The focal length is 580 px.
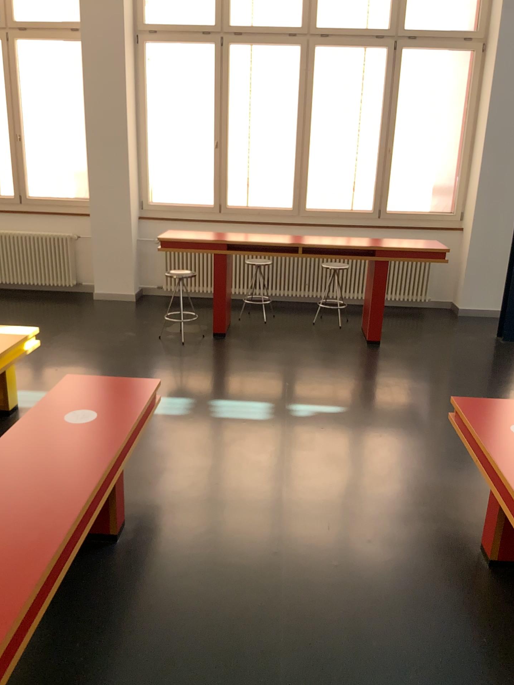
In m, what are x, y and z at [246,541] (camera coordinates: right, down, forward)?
(-0.04, 0.86, 2.49)

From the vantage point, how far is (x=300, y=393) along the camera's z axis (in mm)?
4064

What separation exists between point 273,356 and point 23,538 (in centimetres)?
319

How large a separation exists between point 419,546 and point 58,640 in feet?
4.84

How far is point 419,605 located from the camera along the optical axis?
218 cm

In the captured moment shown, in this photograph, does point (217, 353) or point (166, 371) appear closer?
point (166, 371)

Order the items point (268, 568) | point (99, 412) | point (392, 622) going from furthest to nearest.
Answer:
point (99, 412) → point (268, 568) → point (392, 622)

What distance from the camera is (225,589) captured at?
87.0 inches

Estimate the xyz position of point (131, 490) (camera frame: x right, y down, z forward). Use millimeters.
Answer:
(-610, 718, 2806)

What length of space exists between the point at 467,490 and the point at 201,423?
5.14 ft

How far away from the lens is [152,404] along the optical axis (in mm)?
2869

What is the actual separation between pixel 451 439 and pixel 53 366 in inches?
117

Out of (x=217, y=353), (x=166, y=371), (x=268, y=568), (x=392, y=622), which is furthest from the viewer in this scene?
(x=217, y=353)

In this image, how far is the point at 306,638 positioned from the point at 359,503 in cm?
89

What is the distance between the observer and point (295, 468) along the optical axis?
3.09m

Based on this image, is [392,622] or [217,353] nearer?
[392,622]

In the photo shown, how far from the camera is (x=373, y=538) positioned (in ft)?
8.35

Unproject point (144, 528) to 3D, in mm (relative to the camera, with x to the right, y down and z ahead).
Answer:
(-493, 815, 2541)

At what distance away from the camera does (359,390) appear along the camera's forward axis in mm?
4122

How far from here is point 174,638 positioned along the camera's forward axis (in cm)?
198

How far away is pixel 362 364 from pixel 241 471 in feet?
6.30

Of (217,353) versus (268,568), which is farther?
(217,353)

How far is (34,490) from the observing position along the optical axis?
200cm
